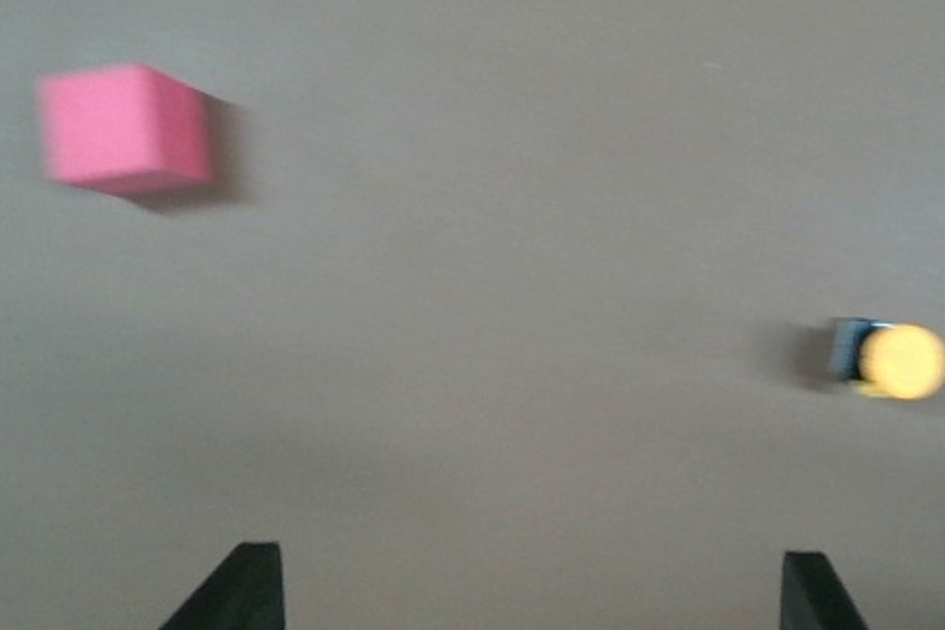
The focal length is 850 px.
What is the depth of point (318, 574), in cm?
51.2
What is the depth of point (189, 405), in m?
0.52
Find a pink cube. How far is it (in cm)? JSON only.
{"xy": [125, 125], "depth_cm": 46.6}
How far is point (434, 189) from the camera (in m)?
0.52
